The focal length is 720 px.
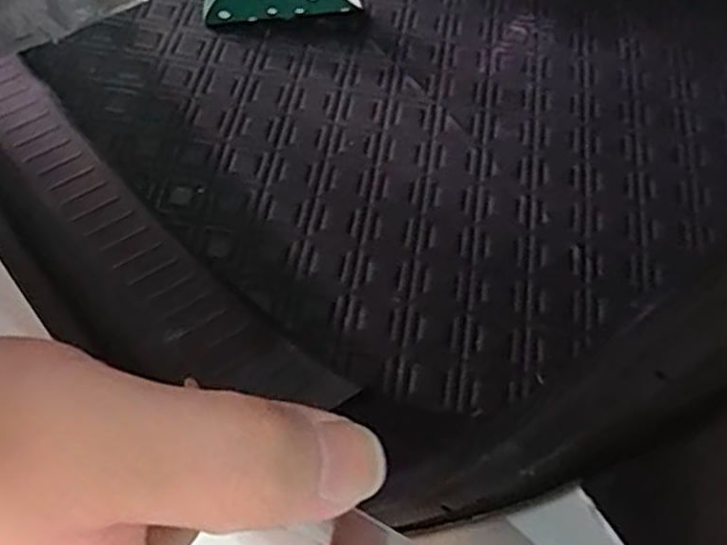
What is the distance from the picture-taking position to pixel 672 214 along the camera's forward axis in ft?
1.787

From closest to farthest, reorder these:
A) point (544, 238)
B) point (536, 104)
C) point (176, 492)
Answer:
point (176, 492) < point (544, 238) < point (536, 104)

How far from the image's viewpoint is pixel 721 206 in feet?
1.782

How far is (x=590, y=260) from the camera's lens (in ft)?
1.730

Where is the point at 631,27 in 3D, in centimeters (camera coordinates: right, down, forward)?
(24.2, -22.3, 65.2)

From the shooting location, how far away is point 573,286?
52.0 centimetres

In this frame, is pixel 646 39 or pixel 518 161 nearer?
pixel 518 161

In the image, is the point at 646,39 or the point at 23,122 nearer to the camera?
the point at 23,122

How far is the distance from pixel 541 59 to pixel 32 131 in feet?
1.398

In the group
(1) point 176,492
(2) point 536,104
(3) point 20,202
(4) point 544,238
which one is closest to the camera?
(1) point 176,492

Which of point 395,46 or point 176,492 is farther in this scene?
point 395,46

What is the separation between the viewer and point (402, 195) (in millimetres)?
565

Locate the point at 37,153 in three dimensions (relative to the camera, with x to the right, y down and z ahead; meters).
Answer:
(-0.185, -0.068, 0.405)

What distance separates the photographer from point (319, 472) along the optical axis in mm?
132

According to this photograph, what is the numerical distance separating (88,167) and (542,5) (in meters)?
0.474

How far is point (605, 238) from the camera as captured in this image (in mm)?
535

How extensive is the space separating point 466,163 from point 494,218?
0.186 ft

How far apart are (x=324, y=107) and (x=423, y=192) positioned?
4.86 inches

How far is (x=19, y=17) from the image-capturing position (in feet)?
0.857

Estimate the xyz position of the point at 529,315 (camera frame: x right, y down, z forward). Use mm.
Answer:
(116, 30, 511)

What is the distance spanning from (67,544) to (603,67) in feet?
2.006

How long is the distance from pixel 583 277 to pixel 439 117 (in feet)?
0.600

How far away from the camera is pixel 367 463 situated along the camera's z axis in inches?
5.57
